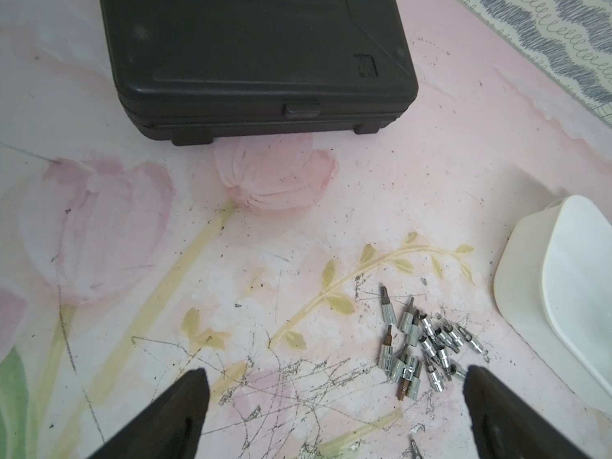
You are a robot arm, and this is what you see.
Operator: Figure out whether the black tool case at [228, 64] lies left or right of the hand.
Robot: left
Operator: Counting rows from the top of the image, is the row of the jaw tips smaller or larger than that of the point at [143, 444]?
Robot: smaller
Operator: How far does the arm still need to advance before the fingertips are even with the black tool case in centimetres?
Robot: around 14.4 cm
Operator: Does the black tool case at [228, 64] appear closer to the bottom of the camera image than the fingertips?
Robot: no
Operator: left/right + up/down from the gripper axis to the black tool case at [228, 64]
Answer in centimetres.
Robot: left: 7.0 cm, then up: 9.8 cm
